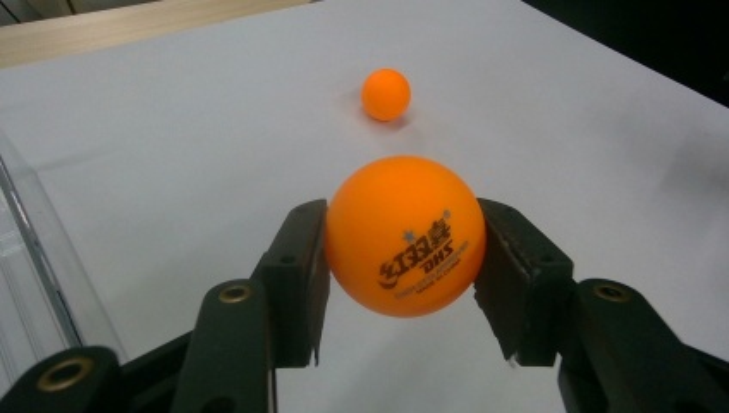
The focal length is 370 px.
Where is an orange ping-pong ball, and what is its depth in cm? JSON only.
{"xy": [406, 224], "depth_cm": 6.9}
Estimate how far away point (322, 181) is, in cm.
25.9
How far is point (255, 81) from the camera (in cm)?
31.1
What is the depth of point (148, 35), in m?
0.364
